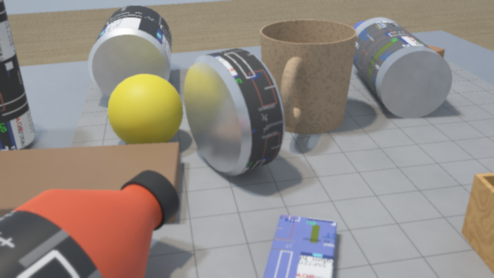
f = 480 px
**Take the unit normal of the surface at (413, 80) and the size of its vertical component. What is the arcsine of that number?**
about 0°

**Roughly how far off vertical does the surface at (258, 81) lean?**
about 47°

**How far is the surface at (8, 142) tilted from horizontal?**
about 90°

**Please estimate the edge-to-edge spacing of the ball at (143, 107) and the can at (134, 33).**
about 2.0 in

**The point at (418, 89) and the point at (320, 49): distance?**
about 4.2 in

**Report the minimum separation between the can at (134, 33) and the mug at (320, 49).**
about 3.6 in

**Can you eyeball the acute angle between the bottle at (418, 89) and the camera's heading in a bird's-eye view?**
about 2°

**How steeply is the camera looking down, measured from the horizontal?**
about 27°

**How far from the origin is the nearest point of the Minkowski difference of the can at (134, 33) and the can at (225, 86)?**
about 3.5 in

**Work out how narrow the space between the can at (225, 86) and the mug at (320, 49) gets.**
about 0.8 in

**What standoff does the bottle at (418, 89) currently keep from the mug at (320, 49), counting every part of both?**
about 1.0 in

